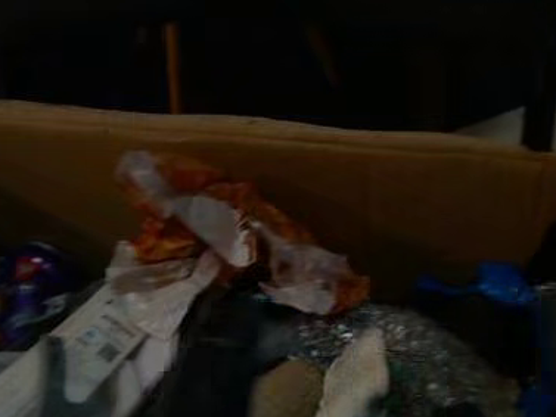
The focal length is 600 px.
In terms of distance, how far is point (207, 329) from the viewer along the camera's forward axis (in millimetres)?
91

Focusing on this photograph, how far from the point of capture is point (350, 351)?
0.708ft

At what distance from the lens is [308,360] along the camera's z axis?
0.226 meters

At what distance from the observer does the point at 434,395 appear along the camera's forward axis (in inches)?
8.23

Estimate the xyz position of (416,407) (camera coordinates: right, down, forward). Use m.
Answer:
(0.049, 0.071, 0.206)

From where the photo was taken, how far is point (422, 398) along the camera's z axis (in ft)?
0.684

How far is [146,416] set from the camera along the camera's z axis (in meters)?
0.077

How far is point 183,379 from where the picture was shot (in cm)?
8.2

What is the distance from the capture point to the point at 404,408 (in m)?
0.206

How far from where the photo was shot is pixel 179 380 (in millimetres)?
81
